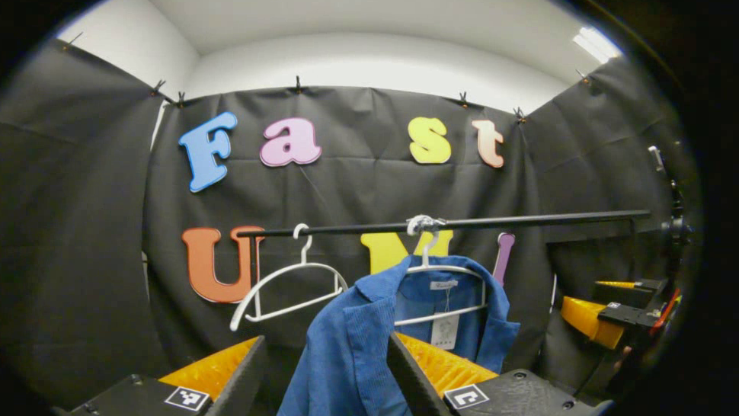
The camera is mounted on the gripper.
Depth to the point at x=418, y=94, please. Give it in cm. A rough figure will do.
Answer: roughly 100 cm
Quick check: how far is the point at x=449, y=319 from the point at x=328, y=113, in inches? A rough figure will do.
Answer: roughly 34 in
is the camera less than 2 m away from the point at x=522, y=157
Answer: yes
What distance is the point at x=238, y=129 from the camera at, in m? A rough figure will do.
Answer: roughly 0.78 m
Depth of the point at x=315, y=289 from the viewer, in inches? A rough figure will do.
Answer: roughly 27 in
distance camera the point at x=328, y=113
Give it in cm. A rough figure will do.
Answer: roughly 88 cm
